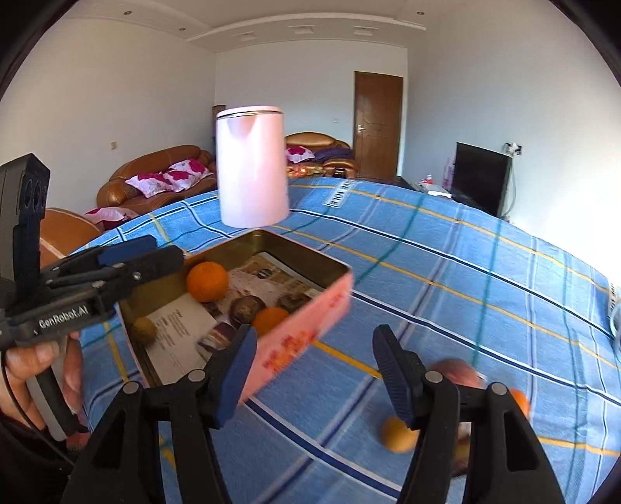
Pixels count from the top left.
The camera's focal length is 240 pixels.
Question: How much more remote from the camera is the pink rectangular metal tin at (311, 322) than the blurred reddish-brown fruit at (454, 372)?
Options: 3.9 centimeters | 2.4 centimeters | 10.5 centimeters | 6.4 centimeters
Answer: 6.4 centimeters

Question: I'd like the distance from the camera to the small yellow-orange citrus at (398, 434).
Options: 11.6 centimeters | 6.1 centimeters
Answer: 11.6 centimeters

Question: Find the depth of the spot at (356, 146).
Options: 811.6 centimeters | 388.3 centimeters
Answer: 388.3 centimeters

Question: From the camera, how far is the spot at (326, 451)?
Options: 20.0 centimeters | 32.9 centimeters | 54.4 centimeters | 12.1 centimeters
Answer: 12.1 centimeters

